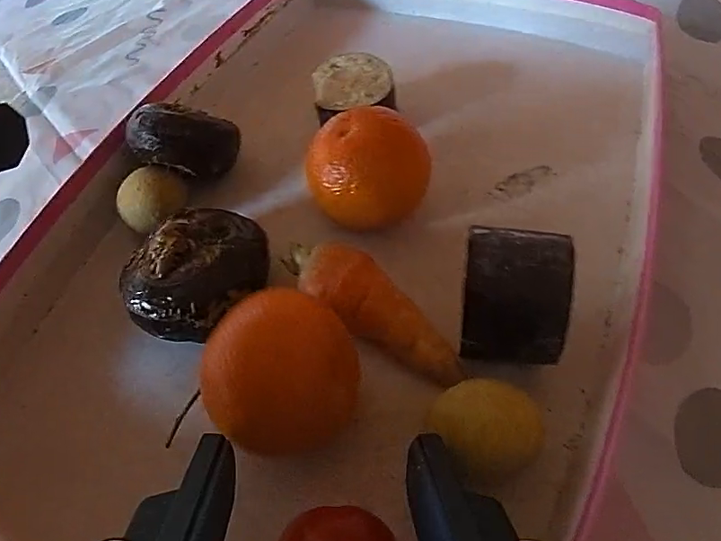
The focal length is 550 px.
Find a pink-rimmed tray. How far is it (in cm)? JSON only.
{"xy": [39, 413], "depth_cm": 16.6}
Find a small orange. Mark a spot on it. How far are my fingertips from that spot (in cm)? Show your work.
Where the fingertips would meet: at (323, 452), depth ≈ 12.9 cm
Small orange: at (368, 162), depth ≈ 15.7 cm
Ahead = object depth − fingertip depth = 15.7 − 12.9 = 2.8 cm
Right of the fingertips ≈ 1.3 cm
Down from the fingertips ≈ -7.7 cm
Total distance = √(ahead² + right² + down²) = √(2.8² + 1.3² + (-7.7)²) = 8.3 cm
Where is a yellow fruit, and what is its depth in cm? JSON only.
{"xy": [488, 421], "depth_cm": 12.2}
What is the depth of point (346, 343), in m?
0.133
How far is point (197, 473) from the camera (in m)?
0.098
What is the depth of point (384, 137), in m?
0.157
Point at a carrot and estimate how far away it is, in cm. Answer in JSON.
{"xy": [343, 276], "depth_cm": 15.1}
